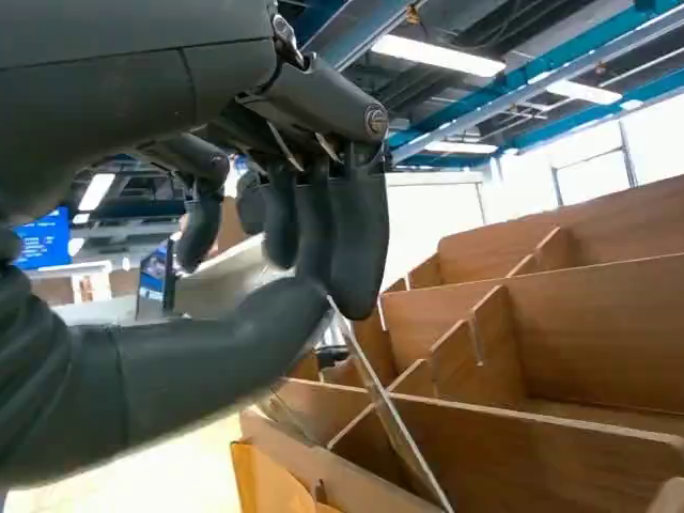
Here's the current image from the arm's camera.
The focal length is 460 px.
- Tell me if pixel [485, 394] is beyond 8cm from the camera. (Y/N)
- Y
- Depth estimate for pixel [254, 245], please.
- 87.8cm
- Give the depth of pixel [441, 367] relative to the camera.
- 17.6cm
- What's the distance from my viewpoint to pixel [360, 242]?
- 12.9cm
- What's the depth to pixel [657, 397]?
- 15.6cm
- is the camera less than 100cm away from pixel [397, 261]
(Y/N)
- Y
